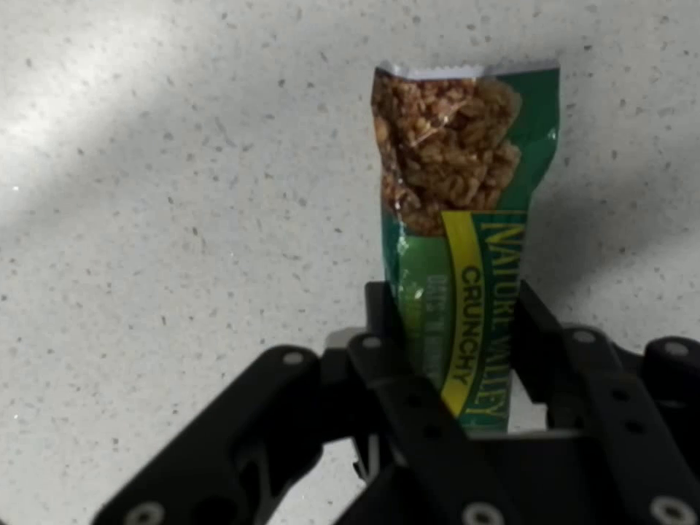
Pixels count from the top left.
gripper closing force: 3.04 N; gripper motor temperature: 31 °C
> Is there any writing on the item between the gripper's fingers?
Yes, there is writing on it.
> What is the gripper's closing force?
The gripper's closing force is 3.04 N.
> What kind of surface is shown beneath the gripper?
A pale, speckled countertop or floor.
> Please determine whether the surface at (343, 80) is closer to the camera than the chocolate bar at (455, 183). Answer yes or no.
no
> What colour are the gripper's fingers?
The gripper's fingers are black.
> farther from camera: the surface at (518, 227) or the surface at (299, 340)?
surface at (299, 340)
